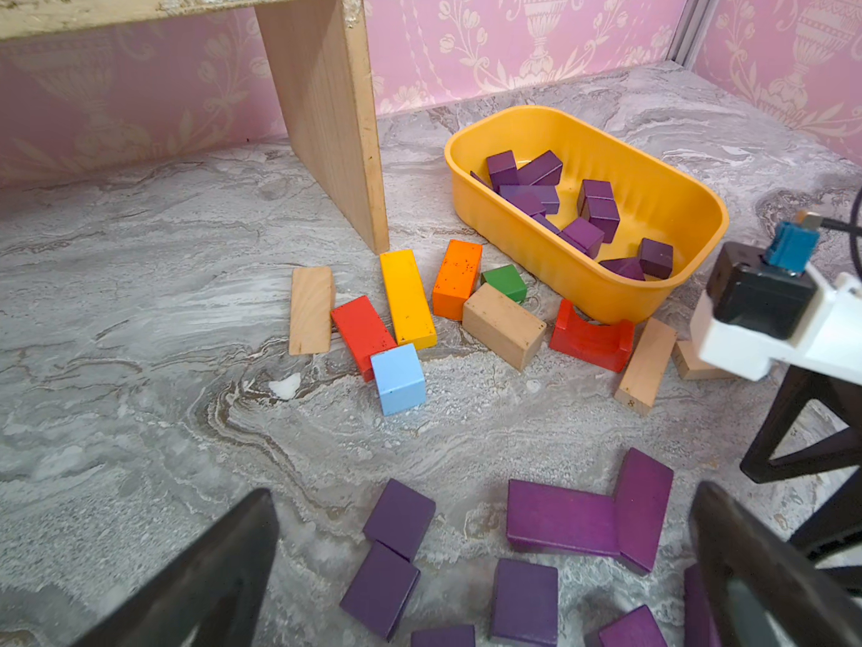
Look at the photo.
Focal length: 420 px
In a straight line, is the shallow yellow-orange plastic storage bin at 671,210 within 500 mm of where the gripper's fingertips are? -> yes
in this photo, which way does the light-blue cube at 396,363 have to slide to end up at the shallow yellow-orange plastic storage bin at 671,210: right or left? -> right
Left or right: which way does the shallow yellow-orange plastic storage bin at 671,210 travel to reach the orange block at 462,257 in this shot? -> left
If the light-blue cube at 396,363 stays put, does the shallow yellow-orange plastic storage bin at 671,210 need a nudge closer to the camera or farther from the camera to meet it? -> closer
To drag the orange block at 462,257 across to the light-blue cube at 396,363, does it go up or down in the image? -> down
